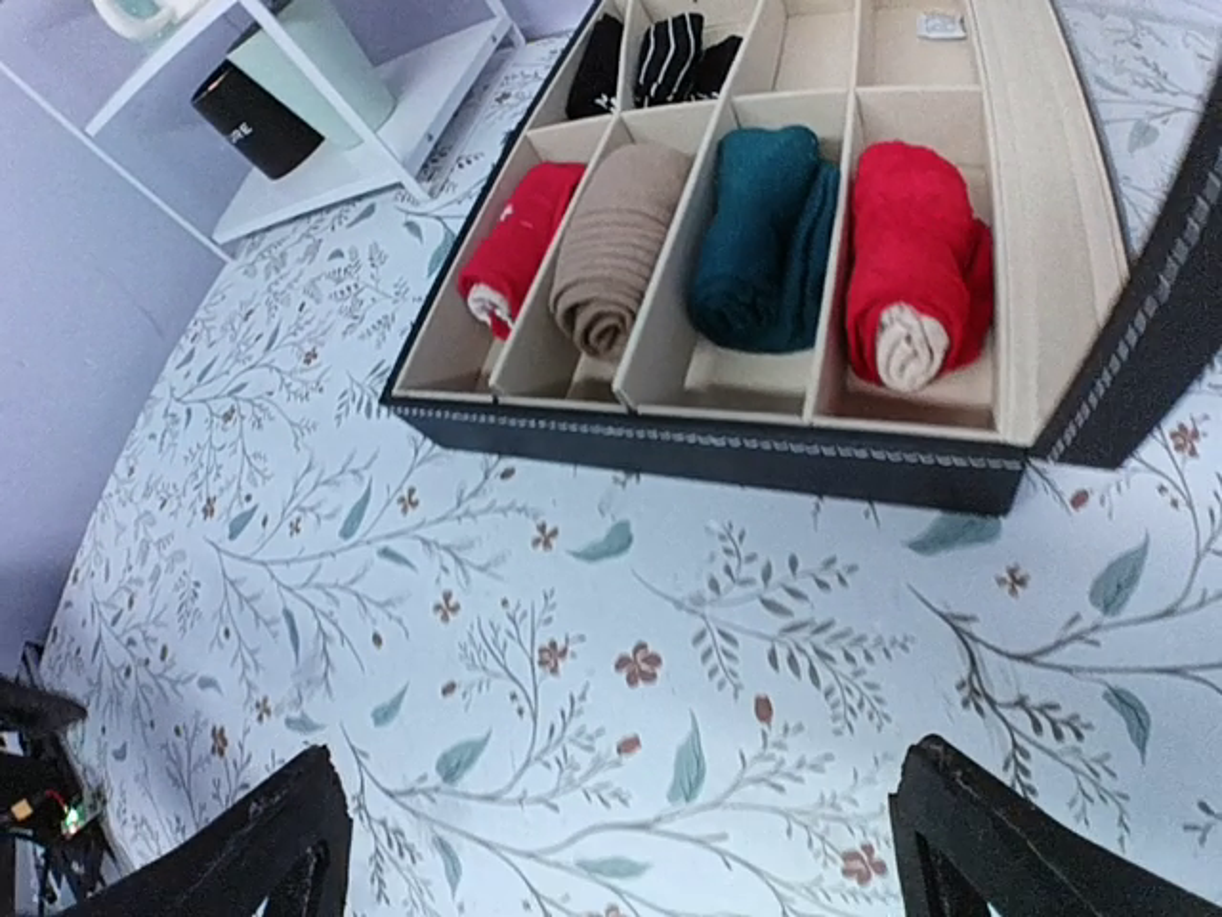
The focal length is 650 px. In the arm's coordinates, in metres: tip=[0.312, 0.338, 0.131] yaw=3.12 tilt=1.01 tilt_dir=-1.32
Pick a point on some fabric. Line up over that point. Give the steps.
Fabric: at (923, 249)
Spot straight below the gripper: (772, 778)
Error right in the picture ≈ 0.082 m
Error up in the picture ≈ 0.146 m
Picture right, in the arm's axes = (cos(yaw), sin(yaw)) = (cos(3.12), sin(3.12)) = (-1.000, 0.022)
Picture up, in the arm's axes = (-sin(yaw), cos(yaw)) = (-0.022, -1.000)
Move = error right × picture right + error up × picture up = 0.082 × (-1.000, 0.022) + 0.146 × (-0.022, -1.000) = (-0.085, -0.144) m
New position = tip + move = (0.312, 0.338) + (-0.085, -0.144) = (0.227, 0.194) m
Distance to move = √((-0.085)² + (-0.144)²) = 0.167 m
Lined up already (within 0.02 m)? 0.167 ≥ 0.02, so no
